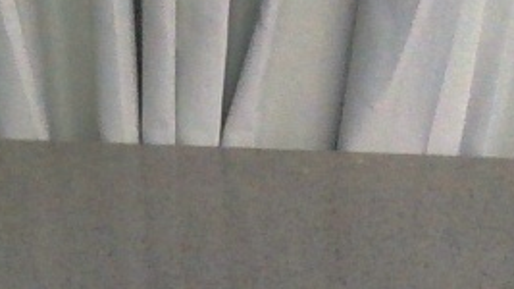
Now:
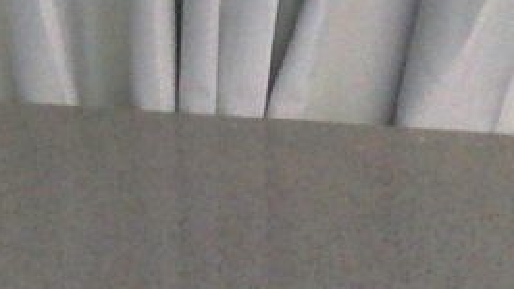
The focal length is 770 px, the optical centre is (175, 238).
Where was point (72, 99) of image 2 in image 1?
[44, 134]
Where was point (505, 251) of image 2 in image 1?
[432, 255]
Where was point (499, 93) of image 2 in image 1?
[428, 118]
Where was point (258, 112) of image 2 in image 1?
[214, 141]
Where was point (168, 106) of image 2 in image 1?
[132, 139]
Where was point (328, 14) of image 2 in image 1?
[272, 51]
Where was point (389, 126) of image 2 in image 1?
[332, 150]
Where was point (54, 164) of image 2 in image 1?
[28, 192]
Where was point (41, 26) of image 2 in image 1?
[14, 67]
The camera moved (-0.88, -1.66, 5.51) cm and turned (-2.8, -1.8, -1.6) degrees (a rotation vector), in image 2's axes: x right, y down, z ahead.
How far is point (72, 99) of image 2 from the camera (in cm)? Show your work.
Match in image 1: (44, 134)
Lens distortion: small
Corrected for the turn = (44, 134) rotated by (2.8, 1.8, 1.6) degrees = (71, 93)
Shift in y = 93 - 99 = -6 px, too small to triangulate
Depth by eye ≈ 66.7 cm
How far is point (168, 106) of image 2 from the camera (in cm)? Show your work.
Match in image 1: (132, 139)
Lens distortion: small
Corrected for the turn = (132, 139) rotated by (2.8, 1.8, 1.6) degrees = (159, 100)
Shift in x = 159 - 168 = -9 px, too small to triangulate
Depth by eye ≈ 64.3 cm
